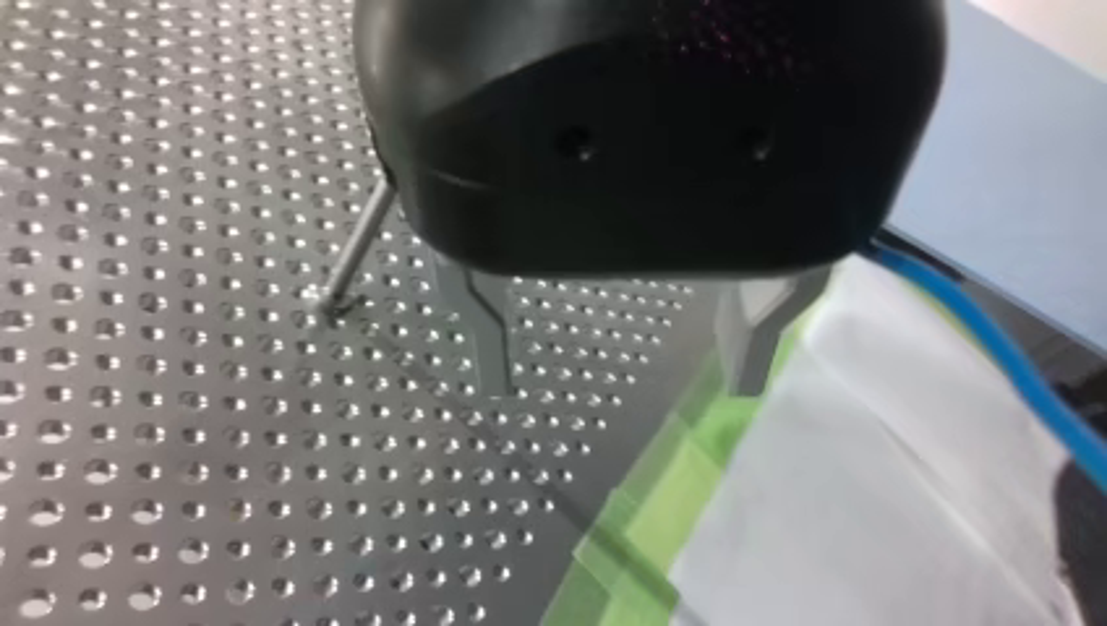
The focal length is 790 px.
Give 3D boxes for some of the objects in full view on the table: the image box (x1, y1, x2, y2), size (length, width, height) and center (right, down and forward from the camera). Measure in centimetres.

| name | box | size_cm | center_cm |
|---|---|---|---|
| metal rod | [321, 177, 397, 313] | [0.9, 0.5, 7.2] | [-8.2, -2.5, 32.6] |

